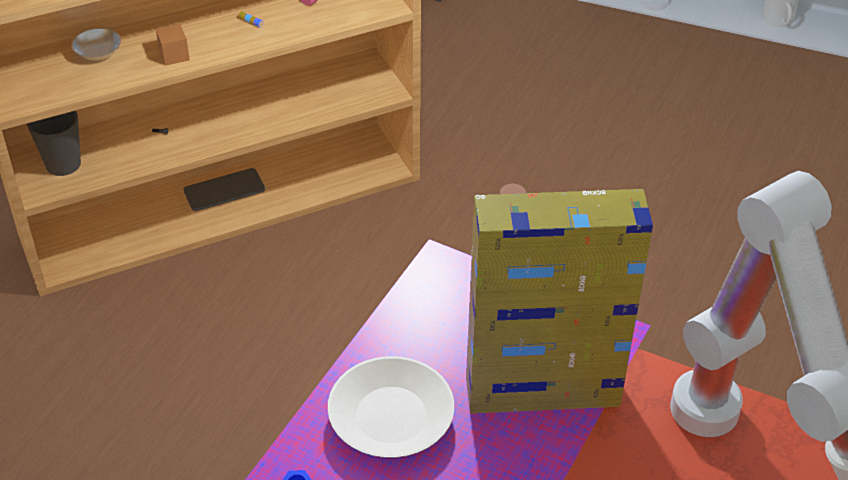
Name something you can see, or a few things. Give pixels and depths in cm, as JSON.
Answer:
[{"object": "box", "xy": [554, 298], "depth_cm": 144.8}]

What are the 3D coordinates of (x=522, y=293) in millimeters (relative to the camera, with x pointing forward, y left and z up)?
(1439, -107, -58)

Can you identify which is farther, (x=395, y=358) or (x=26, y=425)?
(x=26, y=425)

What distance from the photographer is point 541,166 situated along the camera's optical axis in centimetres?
281.8

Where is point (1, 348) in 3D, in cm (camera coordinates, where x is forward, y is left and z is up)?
(245.1, 78.1, -20.1)

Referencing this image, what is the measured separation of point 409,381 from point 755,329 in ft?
1.36

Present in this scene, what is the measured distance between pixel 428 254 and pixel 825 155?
4.561 feet

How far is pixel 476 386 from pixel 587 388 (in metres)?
0.13

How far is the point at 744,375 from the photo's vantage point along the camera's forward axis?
95.21 inches

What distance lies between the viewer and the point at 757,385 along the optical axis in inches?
94.57

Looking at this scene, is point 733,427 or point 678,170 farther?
point 678,170

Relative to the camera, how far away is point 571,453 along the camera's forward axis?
1545 millimetres

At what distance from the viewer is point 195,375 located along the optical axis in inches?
94.86

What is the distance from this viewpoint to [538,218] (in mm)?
1382

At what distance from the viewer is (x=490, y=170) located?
280.8 centimetres

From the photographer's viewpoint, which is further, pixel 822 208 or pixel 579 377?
pixel 579 377

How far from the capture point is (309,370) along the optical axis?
241.9cm

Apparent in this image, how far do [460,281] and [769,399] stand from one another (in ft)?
1.37
